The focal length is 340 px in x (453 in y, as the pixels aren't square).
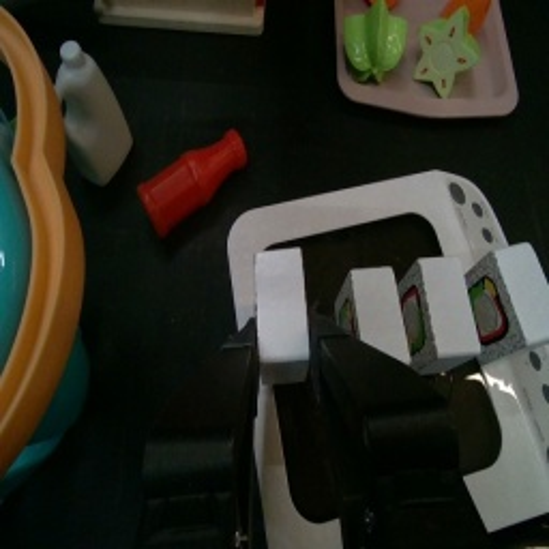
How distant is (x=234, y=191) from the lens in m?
0.24

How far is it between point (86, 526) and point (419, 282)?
200 mm

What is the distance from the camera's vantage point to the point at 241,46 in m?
0.28

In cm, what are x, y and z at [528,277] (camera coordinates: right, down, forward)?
(12.1, 0.0, 15.9)

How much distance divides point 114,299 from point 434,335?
187mm

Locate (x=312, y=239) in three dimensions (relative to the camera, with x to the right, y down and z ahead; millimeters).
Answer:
(23, -18, 213)

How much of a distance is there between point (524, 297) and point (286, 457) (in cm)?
12.8

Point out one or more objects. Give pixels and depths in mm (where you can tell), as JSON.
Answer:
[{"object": "white bottle", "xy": [91, 112], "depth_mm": 203}, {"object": "red bottle", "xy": [194, 176], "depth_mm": 216}, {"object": "teal basket", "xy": [26, 279]}, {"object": "white stove", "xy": [462, 204], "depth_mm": 220}]

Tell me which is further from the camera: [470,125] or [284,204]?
[470,125]

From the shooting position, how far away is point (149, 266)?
0.22 metres

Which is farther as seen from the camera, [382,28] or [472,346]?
[382,28]

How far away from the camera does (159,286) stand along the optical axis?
0.22 m

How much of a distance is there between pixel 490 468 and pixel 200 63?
0.934ft

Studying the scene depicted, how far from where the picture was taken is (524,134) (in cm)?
25.9

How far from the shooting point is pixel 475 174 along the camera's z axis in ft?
0.81

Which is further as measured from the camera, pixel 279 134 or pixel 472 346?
pixel 279 134

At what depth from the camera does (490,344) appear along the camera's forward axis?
0.17 meters

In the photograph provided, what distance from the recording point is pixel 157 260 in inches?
8.81
